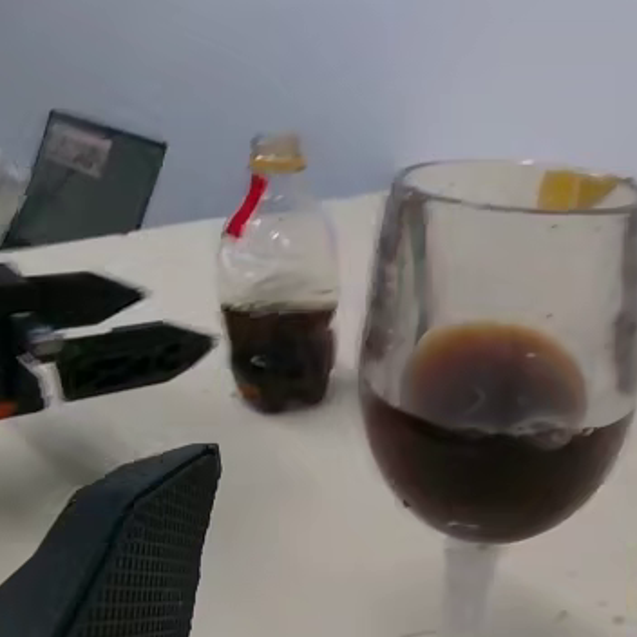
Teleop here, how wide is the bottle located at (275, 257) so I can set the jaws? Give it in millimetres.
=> 62 millimetres
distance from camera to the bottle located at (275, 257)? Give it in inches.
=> 13.7 inches
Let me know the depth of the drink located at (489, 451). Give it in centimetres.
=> 15.7 centimetres
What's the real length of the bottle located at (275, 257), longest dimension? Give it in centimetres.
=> 14.5 centimetres
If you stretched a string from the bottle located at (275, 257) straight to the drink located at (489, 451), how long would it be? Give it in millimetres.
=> 222 millimetres
